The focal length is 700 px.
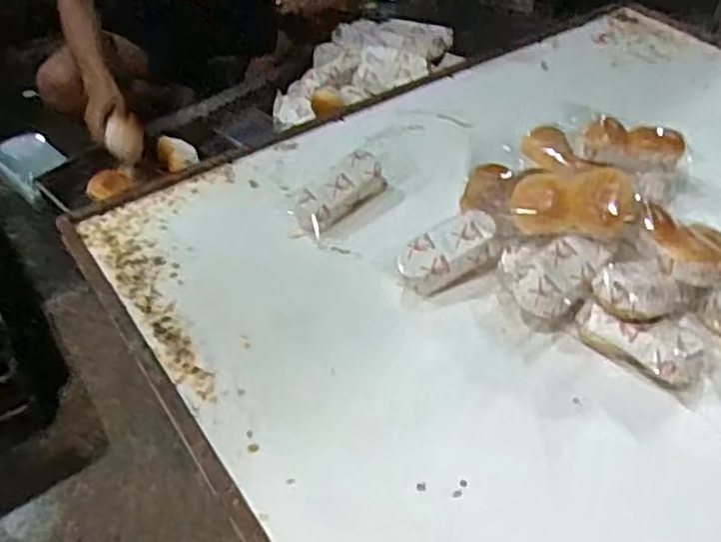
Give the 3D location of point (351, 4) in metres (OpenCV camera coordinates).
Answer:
(-0.022, -0.622, 1.631)

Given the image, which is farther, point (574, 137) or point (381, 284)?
point (574, 137)

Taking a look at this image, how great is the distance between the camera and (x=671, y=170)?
1002 millimetres

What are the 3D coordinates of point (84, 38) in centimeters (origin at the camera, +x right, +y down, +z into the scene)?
(-51.1, -42.9, 129.0)

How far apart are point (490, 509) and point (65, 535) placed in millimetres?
659

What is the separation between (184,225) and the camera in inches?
39.87

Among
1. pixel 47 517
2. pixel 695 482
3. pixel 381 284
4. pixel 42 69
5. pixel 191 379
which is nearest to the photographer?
pixel 695 482

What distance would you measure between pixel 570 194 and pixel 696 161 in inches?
13.99

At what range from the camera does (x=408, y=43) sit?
1.462m

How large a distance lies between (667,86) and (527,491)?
90.1cm

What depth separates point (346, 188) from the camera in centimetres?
99.9

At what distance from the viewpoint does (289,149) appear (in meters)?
1.143

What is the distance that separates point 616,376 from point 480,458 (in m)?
0.195

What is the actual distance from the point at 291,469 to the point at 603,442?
0.333 metres

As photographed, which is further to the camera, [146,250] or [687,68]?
[687,68]

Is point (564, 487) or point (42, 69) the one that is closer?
point (564, 487)

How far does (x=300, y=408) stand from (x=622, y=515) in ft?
1.158

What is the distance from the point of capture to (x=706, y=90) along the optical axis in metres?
1.262

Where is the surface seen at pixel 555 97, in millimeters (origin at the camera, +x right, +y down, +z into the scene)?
(350, -311, 1251)

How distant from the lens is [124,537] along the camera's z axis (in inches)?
39.21

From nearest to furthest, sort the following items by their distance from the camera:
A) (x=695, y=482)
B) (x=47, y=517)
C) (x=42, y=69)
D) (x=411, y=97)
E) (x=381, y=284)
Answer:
(x=695, y=482) → (x=381, y=284) → (x=47, y=517) → (x=411, y=97) → (x=42, y=69)

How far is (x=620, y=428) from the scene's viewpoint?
0.758 metres

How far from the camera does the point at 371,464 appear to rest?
73.8 centimetres
